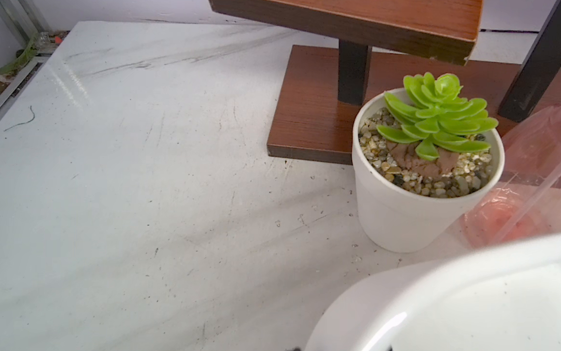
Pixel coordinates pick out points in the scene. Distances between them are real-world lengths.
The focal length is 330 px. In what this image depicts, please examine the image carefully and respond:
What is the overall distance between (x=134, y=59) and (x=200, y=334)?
0.326 meters

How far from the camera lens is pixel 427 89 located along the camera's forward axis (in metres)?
0.173

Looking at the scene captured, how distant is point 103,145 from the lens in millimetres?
341

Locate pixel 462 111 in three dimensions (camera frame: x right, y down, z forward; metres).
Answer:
(0.104, -0.034, 0.175)

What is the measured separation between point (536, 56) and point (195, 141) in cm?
31.2

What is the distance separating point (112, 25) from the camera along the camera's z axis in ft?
1.543

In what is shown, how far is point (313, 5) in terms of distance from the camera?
0.177 meters

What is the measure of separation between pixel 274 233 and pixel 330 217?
0.157 ft

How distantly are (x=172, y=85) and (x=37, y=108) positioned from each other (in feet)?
0.459

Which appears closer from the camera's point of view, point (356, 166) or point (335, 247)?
point (356, 166)

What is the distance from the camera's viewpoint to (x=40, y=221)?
0.964 ft

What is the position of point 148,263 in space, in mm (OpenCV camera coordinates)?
(-99, 64, 261)

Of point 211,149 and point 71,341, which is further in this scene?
point 211,149

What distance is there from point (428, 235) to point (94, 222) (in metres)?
0.264

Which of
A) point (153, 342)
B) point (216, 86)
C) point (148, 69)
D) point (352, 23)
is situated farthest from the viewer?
point (148, 69)

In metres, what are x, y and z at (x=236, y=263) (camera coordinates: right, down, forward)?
(-0.032, 0.063, 0.253)

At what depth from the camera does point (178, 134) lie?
1.116 feet

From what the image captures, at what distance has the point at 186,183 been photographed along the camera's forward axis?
30.3 cm

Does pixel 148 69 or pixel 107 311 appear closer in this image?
pixel 107 311

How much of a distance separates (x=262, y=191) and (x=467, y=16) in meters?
0.193

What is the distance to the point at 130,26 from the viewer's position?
46.7 cm

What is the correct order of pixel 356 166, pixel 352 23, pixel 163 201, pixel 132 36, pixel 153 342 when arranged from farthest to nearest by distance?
pixel 132 36 → pixel 163 201 → pixel 153 342 → pixel 356 166 → pixel 352 23

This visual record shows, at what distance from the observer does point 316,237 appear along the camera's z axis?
0.848 feet
